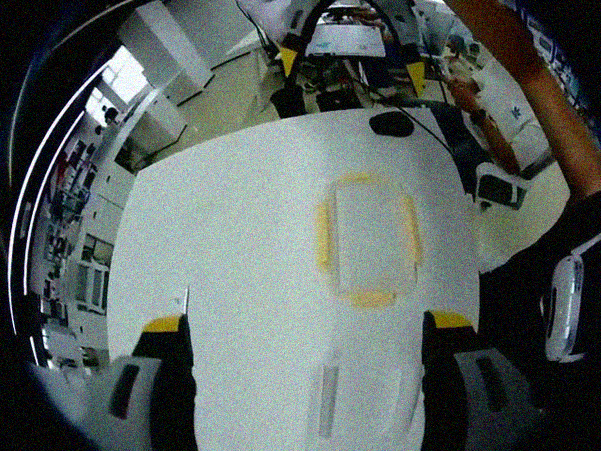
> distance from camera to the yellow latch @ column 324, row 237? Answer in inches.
The depth is 12.7 inches.
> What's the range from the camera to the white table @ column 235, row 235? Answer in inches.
The white table @ column 235, row 235 sits about 14.8 inches away.
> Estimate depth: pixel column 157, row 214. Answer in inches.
The depth is 19.5 inches.
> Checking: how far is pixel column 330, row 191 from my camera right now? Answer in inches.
Around 13.9 inches.
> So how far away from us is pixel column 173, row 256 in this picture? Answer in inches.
I'd estimate 16.2 inches.
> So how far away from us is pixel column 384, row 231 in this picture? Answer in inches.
11.8 inches, roughly.
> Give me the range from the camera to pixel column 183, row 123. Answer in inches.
Roughly 83.2 inches.
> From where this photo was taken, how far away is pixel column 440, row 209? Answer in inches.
11.1 inches or so.
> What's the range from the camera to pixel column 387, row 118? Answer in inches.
Looks like 14.1 inches.
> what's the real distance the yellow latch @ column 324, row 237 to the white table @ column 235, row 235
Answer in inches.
Roughly 7.0 inches in a straight line.
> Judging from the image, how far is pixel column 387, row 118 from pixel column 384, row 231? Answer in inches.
Around 9.9 inches, point to point.
